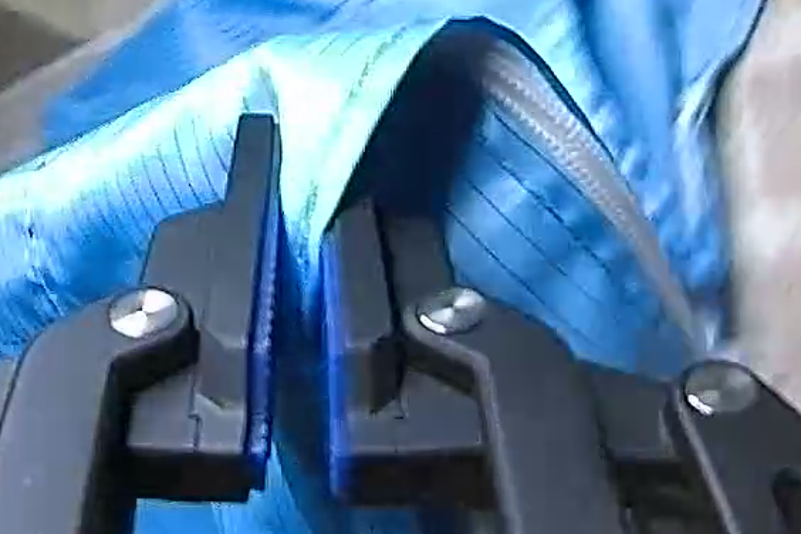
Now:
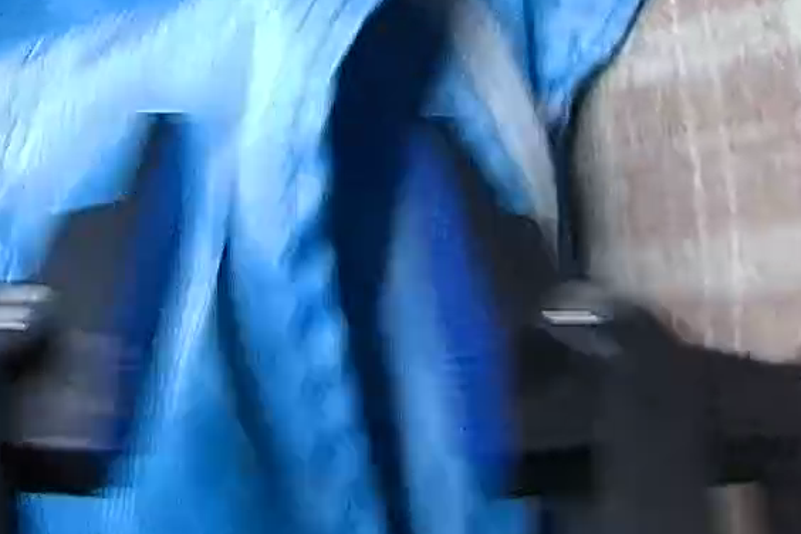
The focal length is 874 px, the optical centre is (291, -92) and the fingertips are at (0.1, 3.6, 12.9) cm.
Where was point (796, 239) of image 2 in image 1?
out of view
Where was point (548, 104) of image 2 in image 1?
[688, 96]
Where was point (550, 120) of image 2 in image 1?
[691, 108]
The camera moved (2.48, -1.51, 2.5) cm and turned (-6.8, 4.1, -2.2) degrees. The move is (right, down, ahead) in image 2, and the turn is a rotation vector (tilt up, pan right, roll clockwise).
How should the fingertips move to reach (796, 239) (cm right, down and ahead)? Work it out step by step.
Same point in image 1: out of view, so can't triangulate
Depth ≈ 12.2 cm
Right of the camera ≈ 8.5 cm
Down from the camera ≈ 5.6 cm
Offset = (right, down, depth) - fingertips = (8.5, 5.6, 12.2) - (0.1, 3.6, 12.9) = (8.4, 2.0, -0.7) cm
Between the fingers? no
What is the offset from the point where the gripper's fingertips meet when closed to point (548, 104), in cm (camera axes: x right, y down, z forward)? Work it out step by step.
Same point in image 1: (688, 96)
Lens distortion: too large to triangulate
Depth ≈ 15.9 cm
Right of the camera ≈ 4.9 cm
Down from the camera ≈ 3.7 cm
Offset = (right, down, depth) - fingertips = (4.9, 3.7, 15.9) - (0.1, 3.6, 12.9) = (4.8, 0.1, 3.0) cm
Between the fingers? no
